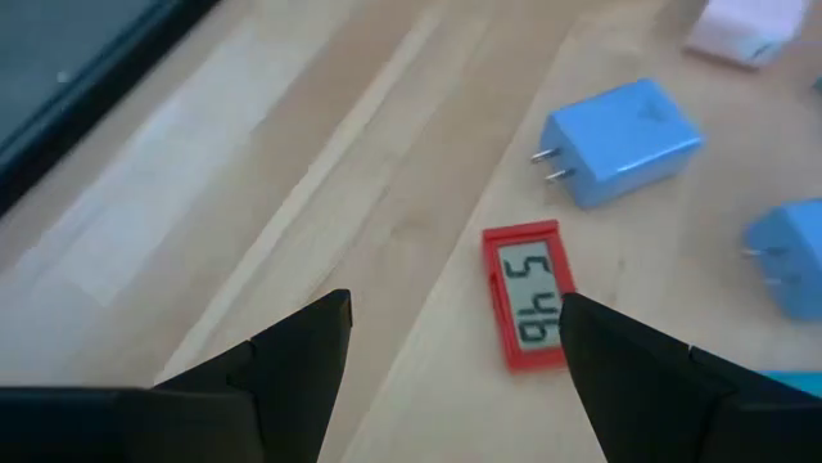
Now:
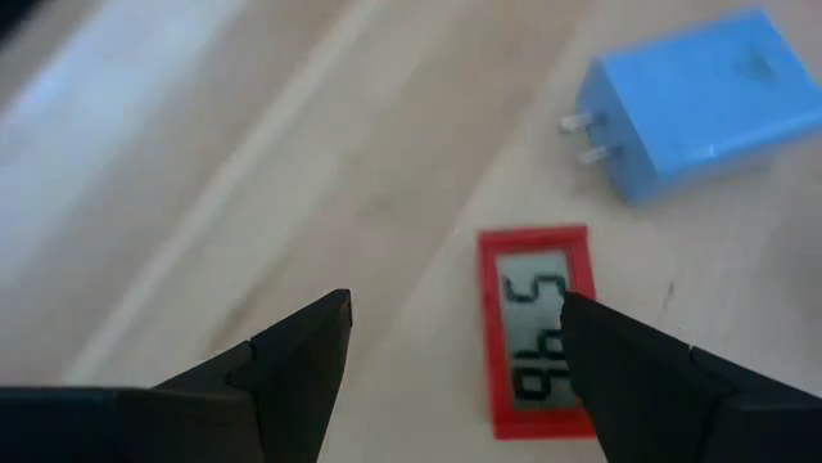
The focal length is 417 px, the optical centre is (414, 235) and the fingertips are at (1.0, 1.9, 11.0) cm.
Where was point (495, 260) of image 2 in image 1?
[496, 249]
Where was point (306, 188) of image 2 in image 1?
[349, 213]
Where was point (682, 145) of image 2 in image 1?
[616, 164]
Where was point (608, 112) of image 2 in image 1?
[561, 147]
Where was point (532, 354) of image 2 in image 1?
[530, 311]
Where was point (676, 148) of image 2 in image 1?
[612, 166]
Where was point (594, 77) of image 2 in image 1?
[549, 125]
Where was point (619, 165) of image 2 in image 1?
[574, 181]
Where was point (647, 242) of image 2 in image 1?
[601, 233]
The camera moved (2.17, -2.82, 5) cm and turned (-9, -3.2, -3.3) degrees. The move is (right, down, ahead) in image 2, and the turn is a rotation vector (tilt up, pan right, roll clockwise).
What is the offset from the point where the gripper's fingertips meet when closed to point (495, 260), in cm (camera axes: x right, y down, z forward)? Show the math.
Match in image 1: (496, 249)
Lens distortion: small
Without the rotation = (496, 249) rotated by (9, 3.2, 3.3) degrees = (522, 189)
Parallax in y = 189 - 260 = -71 px
Pixels from centre = 189 - 235 = -46 px
Depth = (focal length × move down - pixels from centre × move ahead) / parallax = (417 × (-2.82) - (-46) × 5) / (-71) = (-1175.94 - (-230)) / (-71) = -945.94 / (-71) = 13.3 cm
Right of the camera = (x - centre x) × depth / focal length = (495 - 414) × 13.3 / 417 = 2.6 cm
Down from the camera = (y - centre y) × depth / focal length = (260 - 235) × 13.3 / 417 = 0.8 cm
Offset = (right, down, depth) - fingertips = (2.6, 0.8, 13.3) - (1.0, 1.9, 11.0) = (1.6, -1.1, 2.3) cm
Between the fingers? no
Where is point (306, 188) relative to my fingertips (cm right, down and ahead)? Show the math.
Match in image 1: (349, 213)
Lens distortion: small
Without the rotation = (349, 213) rotated by (9, 3.2, 3.3) degrees = (375, 144)
Parallax in x = 375 - 306 = 69 px
Pixels from centre = 375 - 414 = -39 px
Depth = (focal length × move right - pixels from centre × move ahead) / parallax = (417 × 2.17 - (-39) × 5) / 69 = (904.89 - (-195)) / 69 = 1099.89 / 69 = 15.9 cm
Right of the camera = (x - centre x) × depth / focal length = (306 - 414) × 15.9 / 417 = -4.1 cm
Down from the camera = (y - centre y) × depth / focal length = (188 - 235) × 15.9 / 417 = -1.8 cm
Offset = (right, down, depth) - fingertips = (-4.1, -1.8, 15.9) - (1.0, 1.9, 11.0) = (-5.1, -3.7, 4.9) cm
Between the fingers? no
